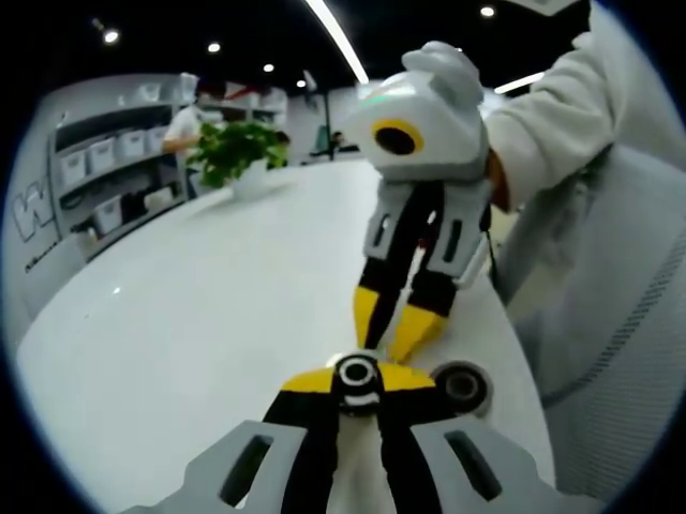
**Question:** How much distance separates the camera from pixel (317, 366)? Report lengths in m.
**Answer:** 0.147 meters

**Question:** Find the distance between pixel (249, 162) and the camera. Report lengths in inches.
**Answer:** 24.8 inches

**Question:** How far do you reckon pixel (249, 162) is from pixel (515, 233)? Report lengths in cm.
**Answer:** 72.4 centimeters

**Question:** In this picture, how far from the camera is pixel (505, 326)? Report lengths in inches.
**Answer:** 6.2 inches

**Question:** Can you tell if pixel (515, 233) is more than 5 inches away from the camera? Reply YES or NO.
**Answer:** YES

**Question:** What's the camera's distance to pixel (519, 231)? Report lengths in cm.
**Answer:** 20.4 centimeters

